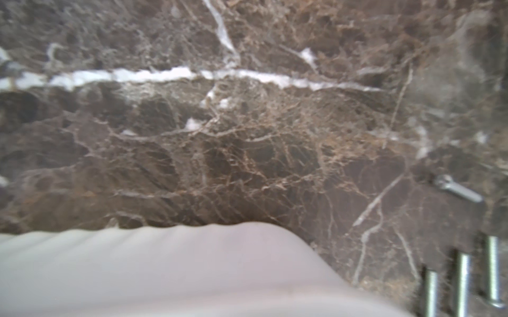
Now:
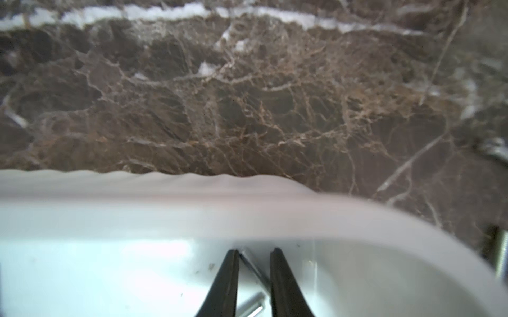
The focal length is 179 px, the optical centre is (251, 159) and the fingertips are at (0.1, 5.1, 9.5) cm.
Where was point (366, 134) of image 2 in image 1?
[340, 176]
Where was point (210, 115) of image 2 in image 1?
[197, 165]
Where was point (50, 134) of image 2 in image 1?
[32, 191]
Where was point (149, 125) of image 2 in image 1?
[137, 178]
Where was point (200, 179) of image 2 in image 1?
[190, 232]
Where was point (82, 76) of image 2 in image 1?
[69, 134]
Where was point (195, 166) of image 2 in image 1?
[183, 214]
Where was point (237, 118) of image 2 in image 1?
[223, 167]
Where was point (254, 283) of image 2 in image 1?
out of view
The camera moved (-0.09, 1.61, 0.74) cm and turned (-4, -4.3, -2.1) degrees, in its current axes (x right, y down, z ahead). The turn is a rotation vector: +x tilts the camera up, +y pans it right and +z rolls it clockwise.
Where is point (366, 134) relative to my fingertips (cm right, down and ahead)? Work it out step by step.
Same point in image 1: (340, 176)
Lens distortion: small, but non-square pixels can throw off triangulation
Estimated depth: about 9.4 cm
Right of the camera = (x - centre x) * depth / focal length = (366 - 251) * 9.4 / 179 = 6.0 cm
Down from the camera = (y - centre y) * depth / focal length = (134 - 159) * 9.4 / 179 = -1.3 cm
Offset = (right, down, depth) - fingertips = (6.0, -1.3, 9.4) - (0.1, 5.1, 9.5) = (5.9, -6.4, -0.1) cm
Between the fingers? no
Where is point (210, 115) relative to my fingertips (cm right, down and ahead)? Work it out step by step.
Same point in image 1: (197, 165)
Lens distortion: small, but non-square pixels can throw off triangulation
Estimated depth: about 8.9 cm
Right of the camera: about -2.1 cm
Down from the camera: about -2.0 cm
Offset = (right, down, depth) - fingertips = (-2.1, -2.0, 8.9) - (0.1, 5.1, 9.5) = (-2.2, -7.1, -0.6) cm
Between the fingers? no
